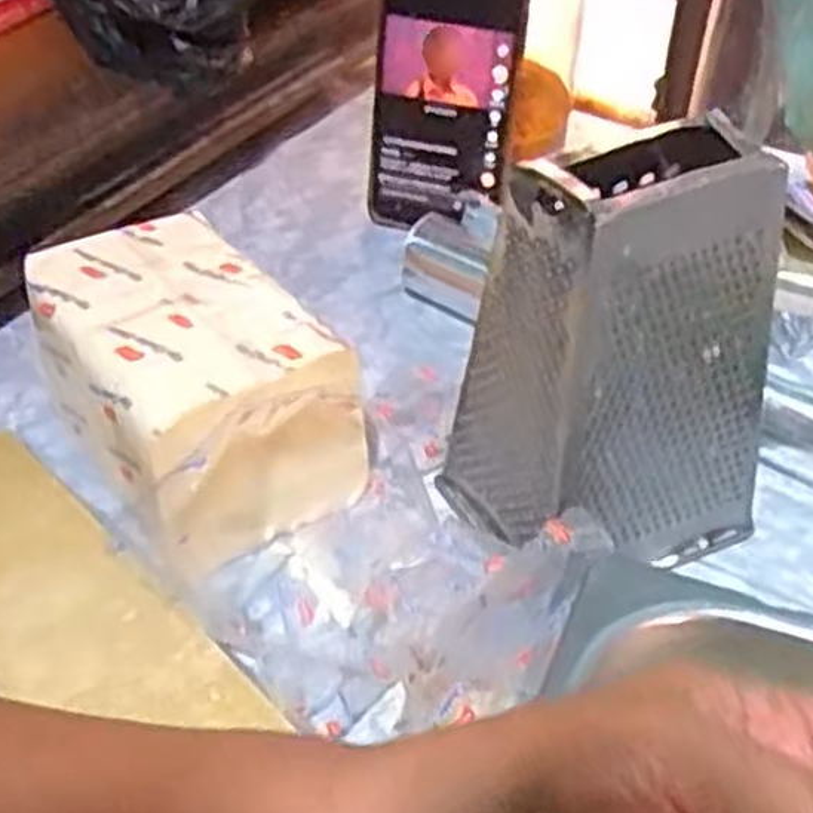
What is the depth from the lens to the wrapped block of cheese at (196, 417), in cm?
46.3
